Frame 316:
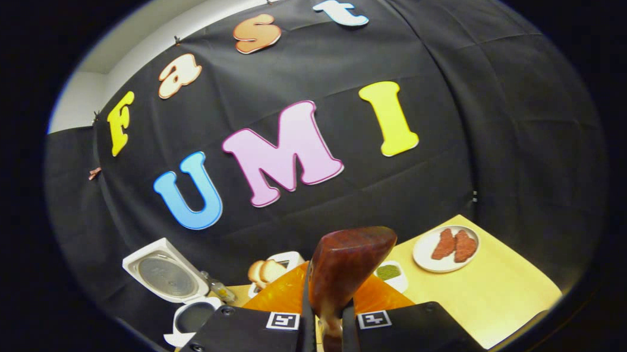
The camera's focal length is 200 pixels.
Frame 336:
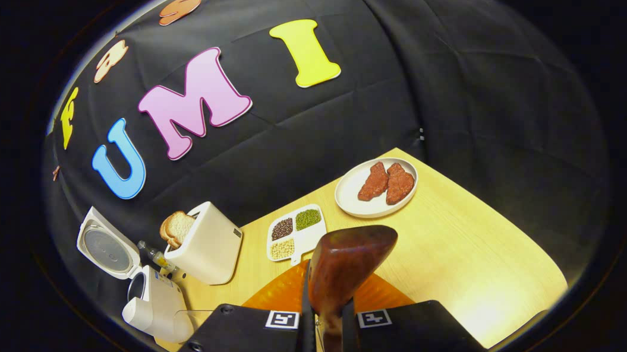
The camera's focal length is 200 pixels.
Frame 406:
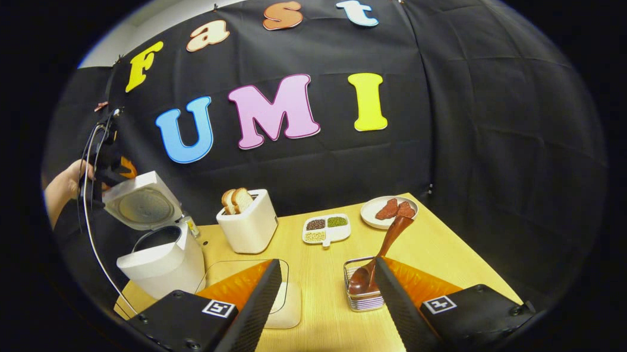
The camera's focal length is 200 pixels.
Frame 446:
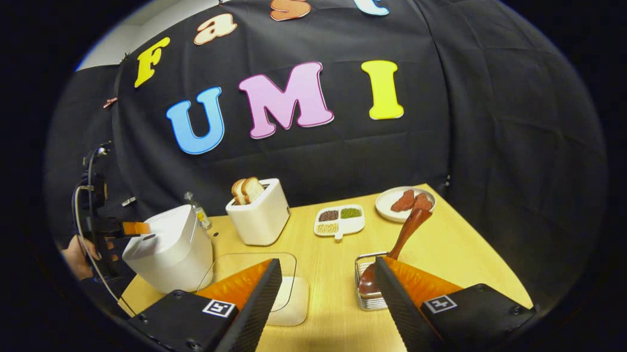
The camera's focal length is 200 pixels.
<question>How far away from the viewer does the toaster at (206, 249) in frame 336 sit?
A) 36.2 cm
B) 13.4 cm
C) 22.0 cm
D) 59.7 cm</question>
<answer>A</answer>
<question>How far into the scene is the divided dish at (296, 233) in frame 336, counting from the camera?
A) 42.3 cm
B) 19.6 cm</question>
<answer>A</answer>
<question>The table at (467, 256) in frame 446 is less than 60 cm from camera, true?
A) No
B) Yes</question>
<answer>B</answer>
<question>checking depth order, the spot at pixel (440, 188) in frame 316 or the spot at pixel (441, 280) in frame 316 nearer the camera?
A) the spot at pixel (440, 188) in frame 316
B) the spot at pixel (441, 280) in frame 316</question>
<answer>B</answer>
